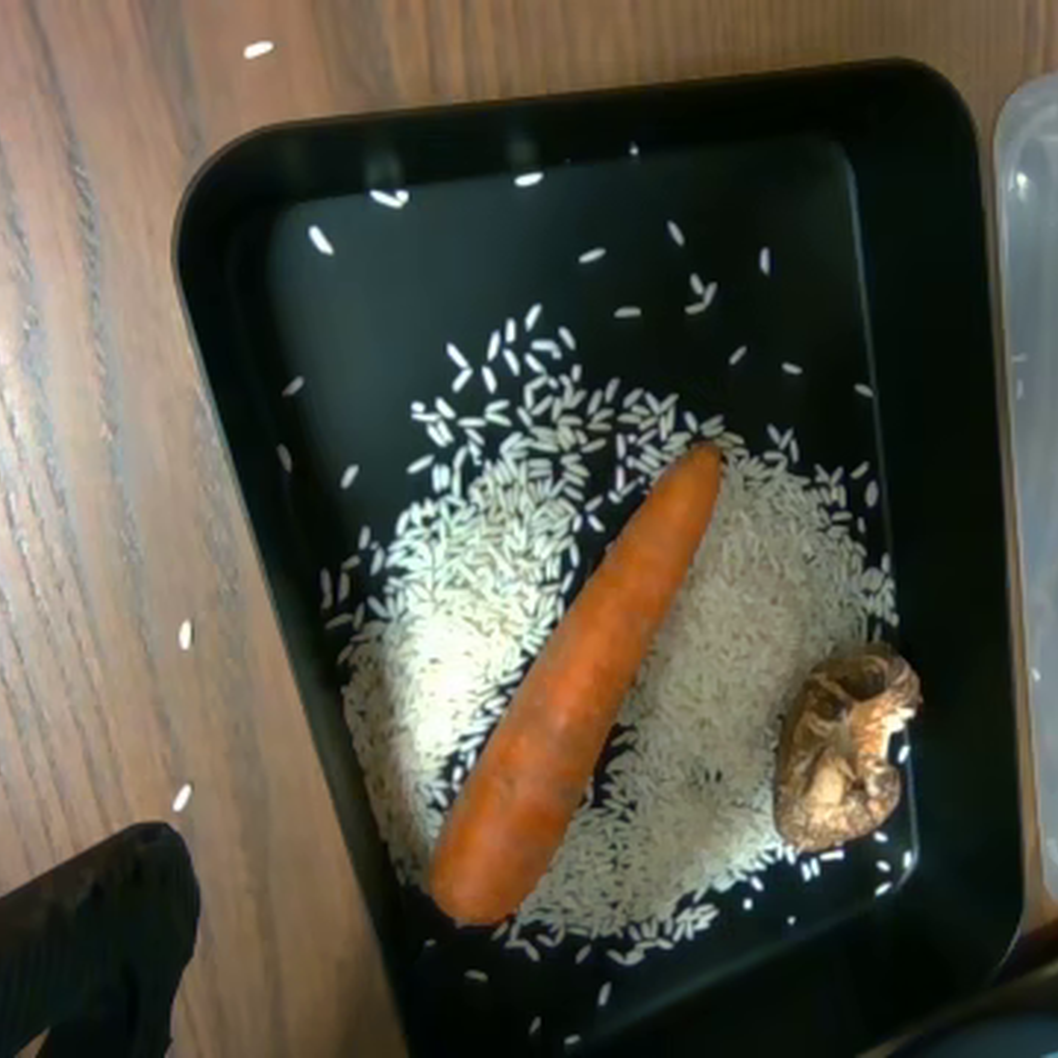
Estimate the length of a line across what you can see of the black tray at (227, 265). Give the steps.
Physical span ≈ 19.1 cm
Edges: (281, 619), (1006, 544)
Apparent span = √((1006 - 281)² + (619 - 544)²) = 729 px
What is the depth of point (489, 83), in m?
0.222
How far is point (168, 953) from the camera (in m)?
0.091
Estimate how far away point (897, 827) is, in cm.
32.2
